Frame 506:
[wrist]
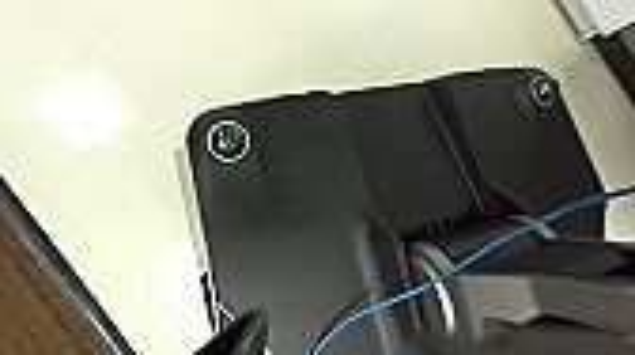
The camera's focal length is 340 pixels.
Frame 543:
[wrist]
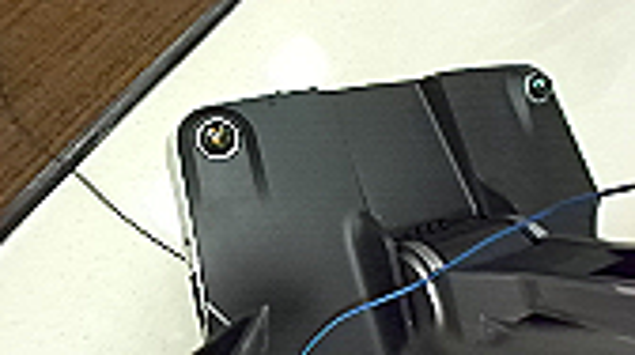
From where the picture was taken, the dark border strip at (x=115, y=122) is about sixty-six centimetres away.
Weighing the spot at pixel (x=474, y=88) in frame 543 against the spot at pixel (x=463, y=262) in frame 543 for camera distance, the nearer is the spot at pixel (x=463, y=262) in frame 543.
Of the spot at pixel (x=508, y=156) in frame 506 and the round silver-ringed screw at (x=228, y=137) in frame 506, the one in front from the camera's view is the round silver-ringed screw at (x=228, y=137) in frame 506.
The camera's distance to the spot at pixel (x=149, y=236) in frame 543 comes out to sixty-five centimetres.
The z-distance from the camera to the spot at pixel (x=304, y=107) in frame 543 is forty-seven centimetres.
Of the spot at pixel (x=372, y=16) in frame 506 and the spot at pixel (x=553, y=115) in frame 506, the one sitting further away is the spot at pixel (x=372, y=16) in frame 506.
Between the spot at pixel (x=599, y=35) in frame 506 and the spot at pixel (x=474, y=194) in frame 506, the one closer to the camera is the spot at pixel (x=474, y=194) in frame 506.
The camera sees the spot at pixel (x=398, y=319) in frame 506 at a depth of thirty-nine centimetres.
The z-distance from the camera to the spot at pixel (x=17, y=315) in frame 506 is fifty-nine centimetres.
